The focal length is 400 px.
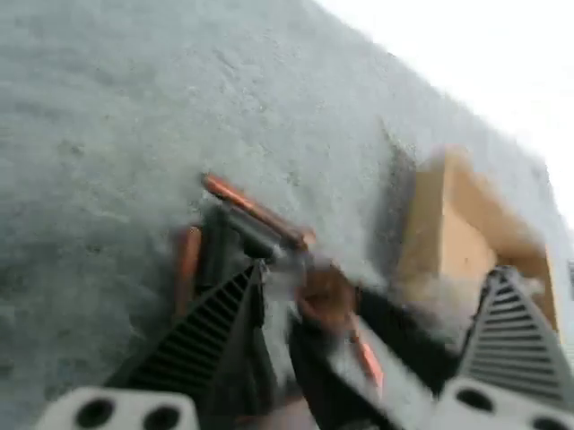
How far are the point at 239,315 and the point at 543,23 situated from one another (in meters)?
0.565

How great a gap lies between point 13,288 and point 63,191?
0.159 feet

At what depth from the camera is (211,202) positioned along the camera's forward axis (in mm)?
231

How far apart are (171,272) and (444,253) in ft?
0.623

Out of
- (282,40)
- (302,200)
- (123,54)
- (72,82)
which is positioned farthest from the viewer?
(282,40)

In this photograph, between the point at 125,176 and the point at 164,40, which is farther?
the point at 164,40

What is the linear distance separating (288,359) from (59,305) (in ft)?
0.371

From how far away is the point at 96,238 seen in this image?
7.19 inches

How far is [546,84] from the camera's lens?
1.876 feet

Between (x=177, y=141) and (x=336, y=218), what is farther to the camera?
(x=336, y=218)

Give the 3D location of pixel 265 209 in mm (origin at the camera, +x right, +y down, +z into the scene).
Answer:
(-14, -5, 250)

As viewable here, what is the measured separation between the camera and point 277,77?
0.327 meters

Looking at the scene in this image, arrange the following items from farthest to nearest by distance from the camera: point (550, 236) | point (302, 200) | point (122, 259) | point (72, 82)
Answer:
point (550, 236) → point (302, 200) → point (72, 82) → point (122, 259)

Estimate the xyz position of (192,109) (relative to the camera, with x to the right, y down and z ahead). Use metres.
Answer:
(-0.060, -0.067, 0.254)

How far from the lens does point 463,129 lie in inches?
20.74

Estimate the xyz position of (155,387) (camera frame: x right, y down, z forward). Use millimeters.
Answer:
(-26, 34, 81)

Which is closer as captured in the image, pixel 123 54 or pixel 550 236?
pixel 123 54

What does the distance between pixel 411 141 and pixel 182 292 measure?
30.8 centimetres

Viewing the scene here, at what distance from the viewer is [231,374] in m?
0.096

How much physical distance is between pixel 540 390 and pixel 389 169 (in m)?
0.305

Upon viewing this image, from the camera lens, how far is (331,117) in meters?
0.348

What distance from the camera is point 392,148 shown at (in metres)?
0.389

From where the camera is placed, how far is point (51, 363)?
15.2cm
